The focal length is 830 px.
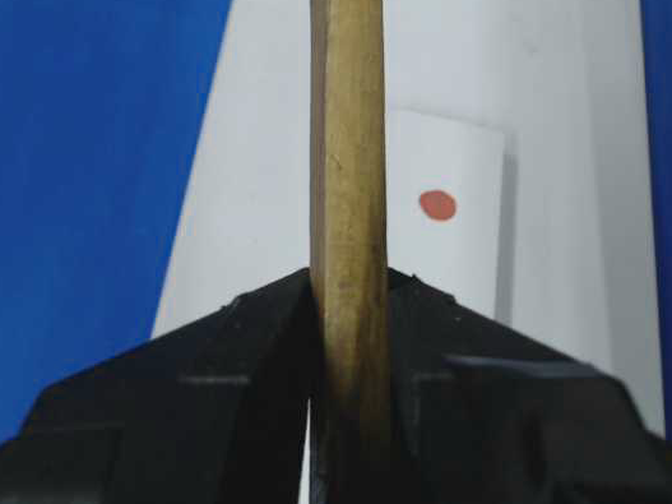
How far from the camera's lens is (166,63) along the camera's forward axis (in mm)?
417

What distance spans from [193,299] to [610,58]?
0.869 ft

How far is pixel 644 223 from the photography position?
1.341 ft

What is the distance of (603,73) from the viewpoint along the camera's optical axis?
44.9 cm

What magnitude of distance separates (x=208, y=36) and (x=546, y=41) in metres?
0.18

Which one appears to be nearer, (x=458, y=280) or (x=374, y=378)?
(x=374, y=378)

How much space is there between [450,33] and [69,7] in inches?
7.85

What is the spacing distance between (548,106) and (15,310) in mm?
279

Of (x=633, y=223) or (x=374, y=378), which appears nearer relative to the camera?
(x=374, y=378)

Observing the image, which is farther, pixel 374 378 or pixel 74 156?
pixel 74 156

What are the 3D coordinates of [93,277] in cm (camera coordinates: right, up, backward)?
(-10.5, -1.1, -36.3)

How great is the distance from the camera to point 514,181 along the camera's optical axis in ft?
1.35

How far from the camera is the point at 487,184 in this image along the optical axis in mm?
393

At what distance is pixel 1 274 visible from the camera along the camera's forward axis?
35.8cm

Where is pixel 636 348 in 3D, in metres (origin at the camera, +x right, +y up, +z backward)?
(0.139, -0.045, -0.379)

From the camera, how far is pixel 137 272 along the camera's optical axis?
366mm

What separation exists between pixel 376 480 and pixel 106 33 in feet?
1.16

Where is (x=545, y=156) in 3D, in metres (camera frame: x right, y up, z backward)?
(0.107, 0.049, -0.420)

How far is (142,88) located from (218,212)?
0.259 feet

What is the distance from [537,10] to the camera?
46.3cm

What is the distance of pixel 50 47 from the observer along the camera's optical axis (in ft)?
1.35
